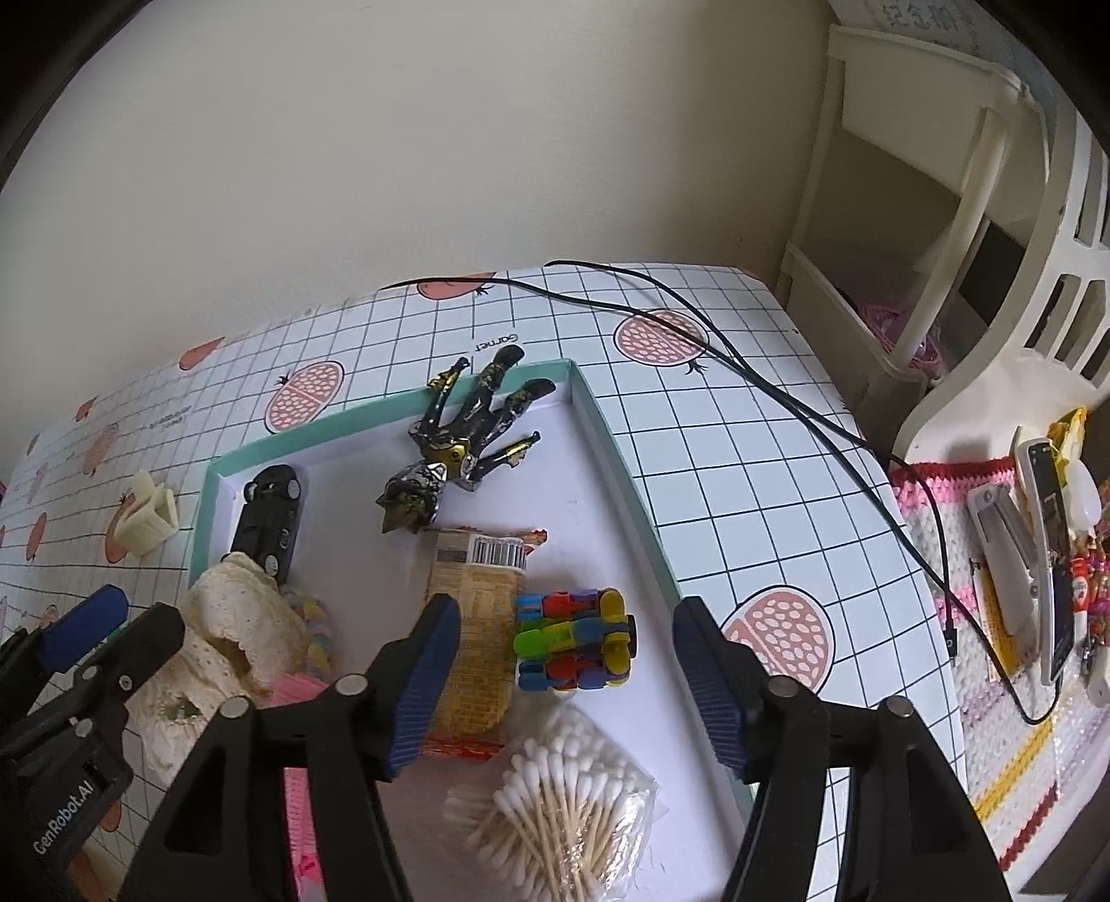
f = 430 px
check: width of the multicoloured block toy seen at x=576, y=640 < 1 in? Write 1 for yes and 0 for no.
0

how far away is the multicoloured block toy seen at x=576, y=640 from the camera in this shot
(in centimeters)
13.8 cm

